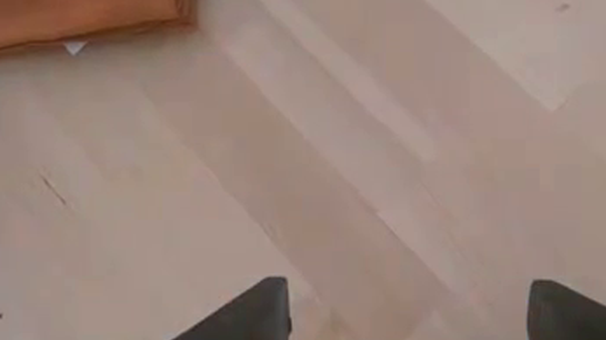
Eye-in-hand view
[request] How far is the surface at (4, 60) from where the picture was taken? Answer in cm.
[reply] Approximately 35.9 centimeters.
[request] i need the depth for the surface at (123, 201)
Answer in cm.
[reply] Approximately 31.3 centimeters.
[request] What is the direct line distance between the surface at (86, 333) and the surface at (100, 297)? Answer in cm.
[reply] Approximately 2.0 centimeters.
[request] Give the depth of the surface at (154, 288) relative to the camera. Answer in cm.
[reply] Approximately 29.5 centimeters.
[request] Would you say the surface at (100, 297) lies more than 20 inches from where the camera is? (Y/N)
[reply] N.
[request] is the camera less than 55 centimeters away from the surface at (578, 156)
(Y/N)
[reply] Y.
